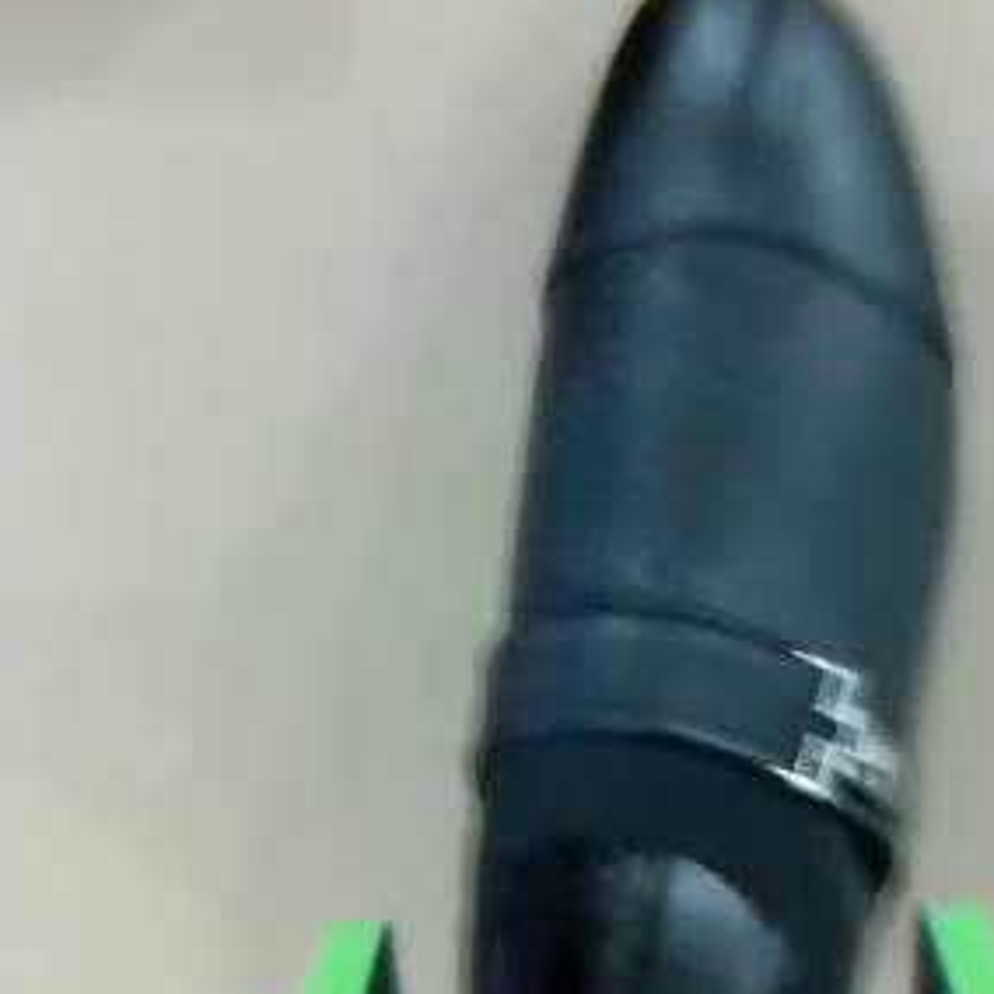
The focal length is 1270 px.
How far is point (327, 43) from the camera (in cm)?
27.4
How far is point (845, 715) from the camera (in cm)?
21.3
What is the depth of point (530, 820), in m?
0.206
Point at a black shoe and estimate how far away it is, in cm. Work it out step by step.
Position in the image: (736, 477)
Edge pixels: (512, 603), (920, 663)
Apparent size = √((920 - 512)² + (663 - 603)²) = 412 px
Actual size ≈ 7.7 cm
Depth = focal length × actual size / apparent size = 1270 × 7.7 / 412 = 23.7 cm
